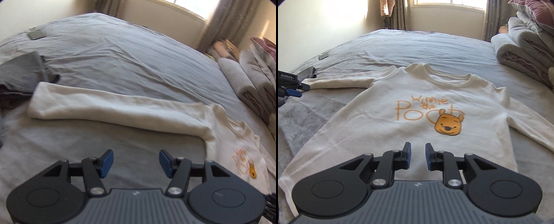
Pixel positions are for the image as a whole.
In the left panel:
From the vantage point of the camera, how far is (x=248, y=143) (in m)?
0.337

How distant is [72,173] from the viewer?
3.22 inches

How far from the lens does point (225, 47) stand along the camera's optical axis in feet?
4.858

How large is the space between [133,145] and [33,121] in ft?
0.572

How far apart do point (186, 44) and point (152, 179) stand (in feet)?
8.126

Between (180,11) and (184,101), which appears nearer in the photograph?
(184,101)

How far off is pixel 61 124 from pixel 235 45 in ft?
9.069

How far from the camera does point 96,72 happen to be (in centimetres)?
31.7

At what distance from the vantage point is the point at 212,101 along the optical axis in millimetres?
434

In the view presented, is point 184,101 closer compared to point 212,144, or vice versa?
point 212,144

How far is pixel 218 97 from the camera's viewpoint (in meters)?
0.486

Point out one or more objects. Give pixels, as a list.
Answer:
- dark grey garment [16,79]

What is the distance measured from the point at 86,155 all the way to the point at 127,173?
0.206 feet

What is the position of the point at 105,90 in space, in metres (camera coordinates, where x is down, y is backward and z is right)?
(-0.046, -0.279, -0.070)

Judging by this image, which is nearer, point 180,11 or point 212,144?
point 212,144

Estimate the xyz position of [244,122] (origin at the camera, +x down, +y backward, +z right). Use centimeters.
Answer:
(3.3, -38.8, 41.1)

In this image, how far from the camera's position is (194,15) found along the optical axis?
1.704m

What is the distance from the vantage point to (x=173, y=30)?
77.45 inches
